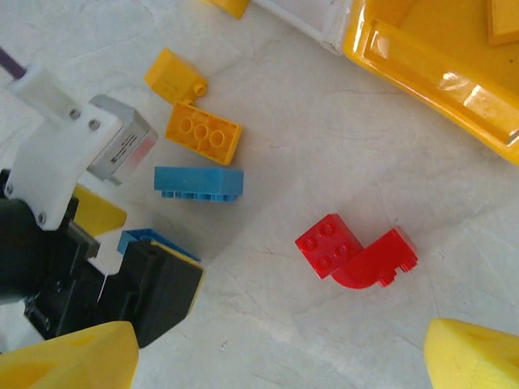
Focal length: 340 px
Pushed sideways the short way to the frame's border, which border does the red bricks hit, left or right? Right.
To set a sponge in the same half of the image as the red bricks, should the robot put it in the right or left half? Right.
